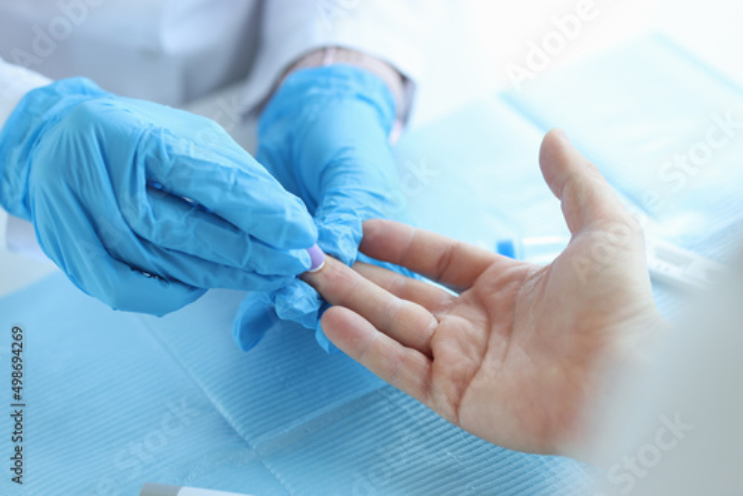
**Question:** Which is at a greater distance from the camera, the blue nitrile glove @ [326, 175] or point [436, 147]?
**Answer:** point [436, 147]

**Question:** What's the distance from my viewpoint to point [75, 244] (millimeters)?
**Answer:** about 477 mm

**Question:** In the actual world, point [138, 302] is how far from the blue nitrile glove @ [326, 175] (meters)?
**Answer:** about 0.140 m

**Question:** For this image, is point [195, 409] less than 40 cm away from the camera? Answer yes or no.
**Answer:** no

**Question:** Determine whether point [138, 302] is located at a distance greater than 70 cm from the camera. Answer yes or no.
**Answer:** no

